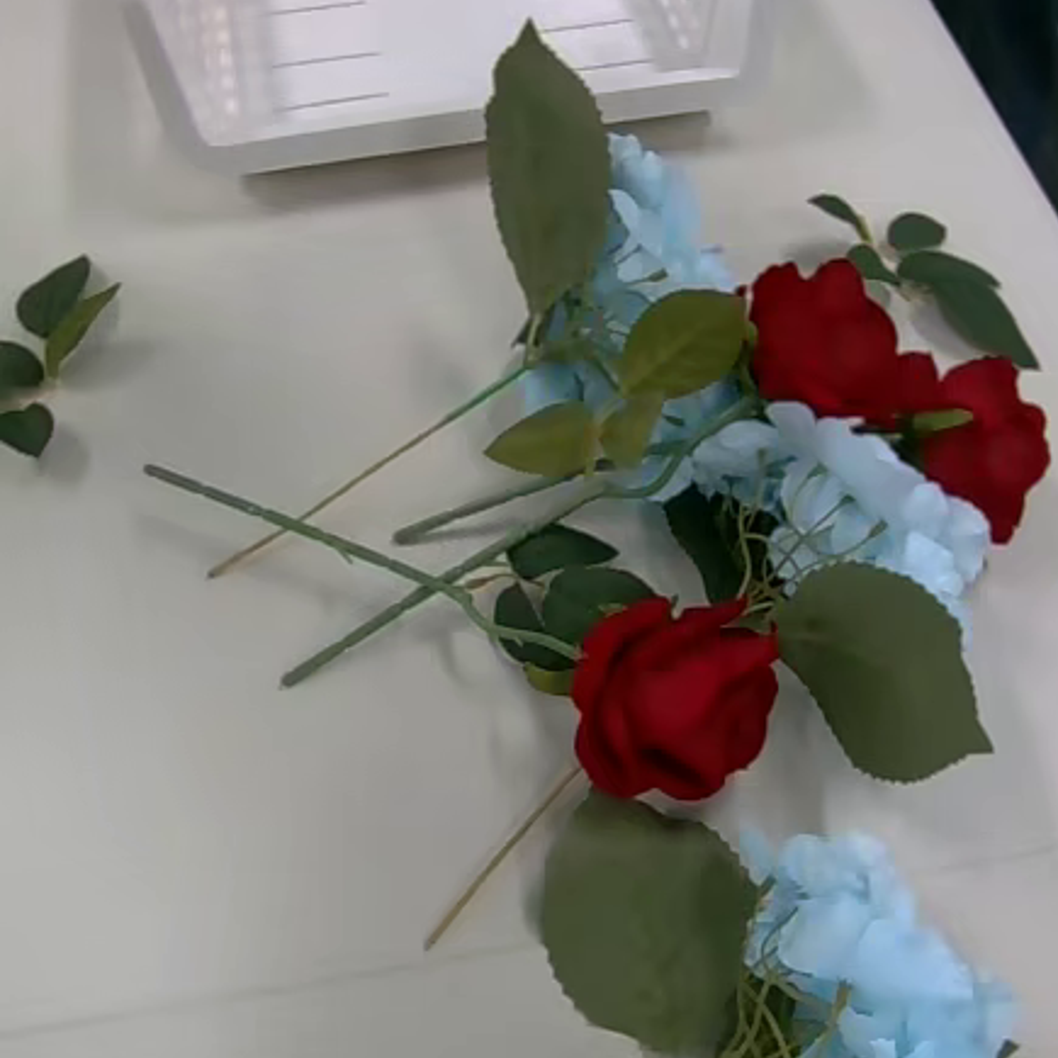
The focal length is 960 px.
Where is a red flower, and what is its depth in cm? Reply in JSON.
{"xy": [699, 701], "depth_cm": 35.1}
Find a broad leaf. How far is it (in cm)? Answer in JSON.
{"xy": [638, 923], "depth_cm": 37.7}
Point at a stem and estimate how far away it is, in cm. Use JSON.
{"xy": [485, 397], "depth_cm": 48.9}
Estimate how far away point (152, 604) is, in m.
0.453
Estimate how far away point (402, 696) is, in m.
0.433
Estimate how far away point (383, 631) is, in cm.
44.8
